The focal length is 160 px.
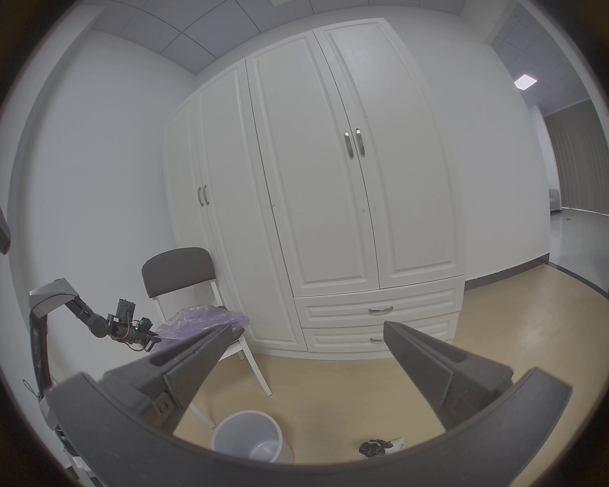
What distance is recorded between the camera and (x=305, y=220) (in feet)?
2.235

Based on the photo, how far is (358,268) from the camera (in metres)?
0.662

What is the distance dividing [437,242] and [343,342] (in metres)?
0.644

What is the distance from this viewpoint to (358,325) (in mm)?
710

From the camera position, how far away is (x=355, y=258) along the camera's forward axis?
657 mm

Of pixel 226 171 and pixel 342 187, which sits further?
pixel 226 171

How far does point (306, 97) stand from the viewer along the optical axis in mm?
562

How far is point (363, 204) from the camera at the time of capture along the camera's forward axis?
60.5 centimetres

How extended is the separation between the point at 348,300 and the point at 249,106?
3.378 ft

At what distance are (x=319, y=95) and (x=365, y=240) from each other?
64.4 cm

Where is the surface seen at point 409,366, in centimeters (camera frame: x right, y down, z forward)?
(5.2, 6.1, 6.1)

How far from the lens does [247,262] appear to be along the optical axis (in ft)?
2.645

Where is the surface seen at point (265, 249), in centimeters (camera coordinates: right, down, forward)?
(-18.5, 2.8, 76.2)

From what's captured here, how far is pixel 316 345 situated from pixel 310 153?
36.85 inches

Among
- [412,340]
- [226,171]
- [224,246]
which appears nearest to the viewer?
[412,340]

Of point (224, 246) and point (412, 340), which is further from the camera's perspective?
point (224, 246)

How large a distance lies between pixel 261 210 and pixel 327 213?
0.973 feet

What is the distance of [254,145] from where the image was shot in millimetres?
669

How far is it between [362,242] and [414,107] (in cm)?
60.0

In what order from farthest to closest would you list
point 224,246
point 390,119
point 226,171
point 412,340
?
point 224,246 > point 226,171 > point 390,119 > point 412,340

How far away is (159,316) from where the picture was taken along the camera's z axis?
639 mm

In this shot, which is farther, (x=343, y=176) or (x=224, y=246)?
(x=224, y=246)

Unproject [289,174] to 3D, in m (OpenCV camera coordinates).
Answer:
(-0.064, -0.290, 0.658)
